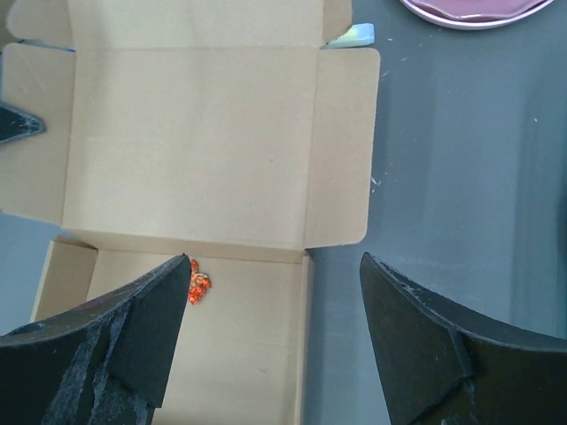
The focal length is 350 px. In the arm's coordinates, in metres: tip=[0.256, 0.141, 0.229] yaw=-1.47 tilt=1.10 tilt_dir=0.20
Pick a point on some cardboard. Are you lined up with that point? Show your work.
Cardboard: pixel (207, 136)
Spot straight below the gripper: (316, 280)
Error right in the picture ≈ -0.097 m
Error up in the picture ≈ 0.133 m
Picture right, in the arm's axes = (cos(yaw), sin(yaw)) = (cos(-1.47), sin(-1.47)) = (0.101, -0.995)
Picture up, in the arm's axes = (-sin(yaw), cos(yaw)) = (0.995, 0.101)
Move = error right × picture right + error up × picture up = -0.097 × (0.101, -0.995) + 0.133 × (0.995, 0.101) = (0.123, 0.110) m
Goal = tip + move = (0.256, 0.141) + (0.123, 0.110) = (0.379, 0.251) m
Distance to move = √(0.123² + 0.110²) = 0.165 m
Lined up (within 0.02 m)? 0.165 ≥ 0.02, so no
